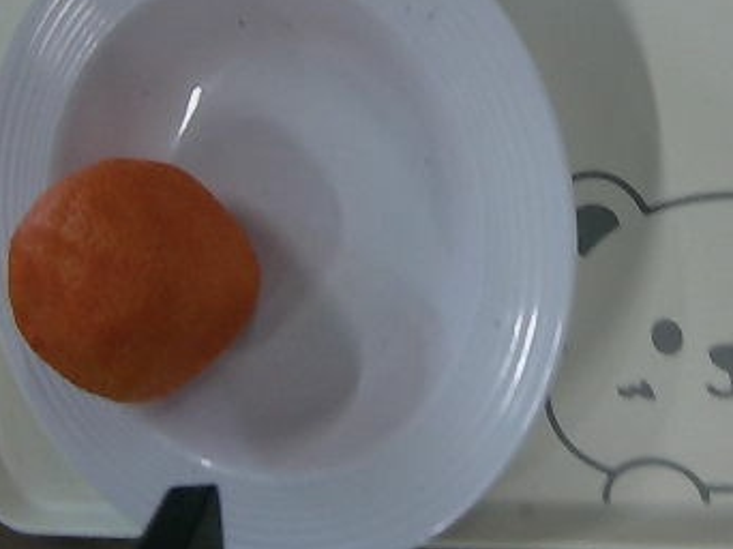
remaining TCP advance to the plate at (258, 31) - 18.9 cm
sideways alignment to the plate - 7.6 cm left
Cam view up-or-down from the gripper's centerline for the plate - up
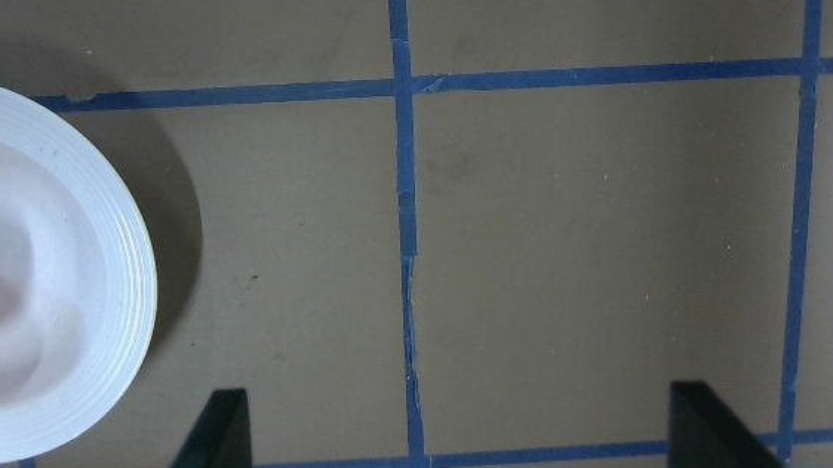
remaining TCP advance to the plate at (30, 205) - 23.6 cm
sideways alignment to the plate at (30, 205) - 22.7 cm left
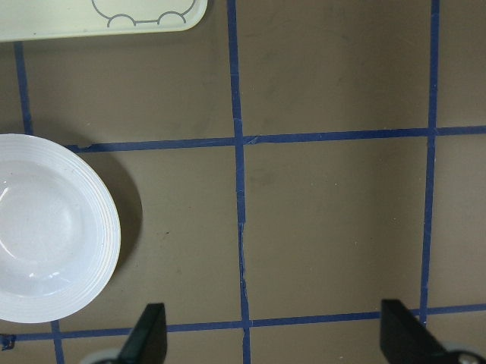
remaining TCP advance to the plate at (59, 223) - 26.4 cm
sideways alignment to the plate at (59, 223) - 23.6 cm left
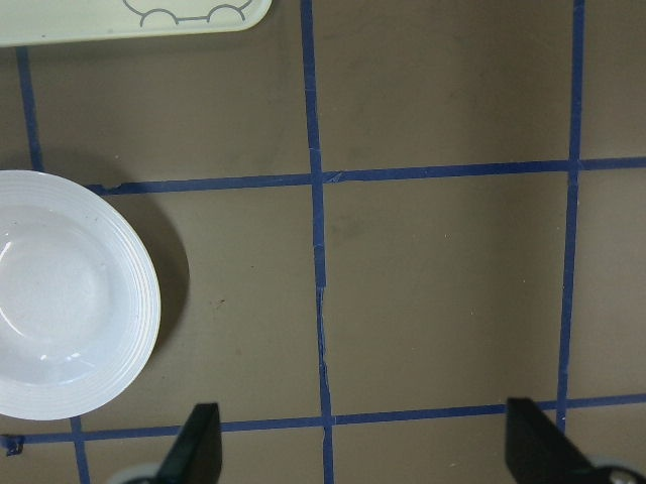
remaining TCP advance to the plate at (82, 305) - 26.8 cm
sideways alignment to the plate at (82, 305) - 23.6 cm left
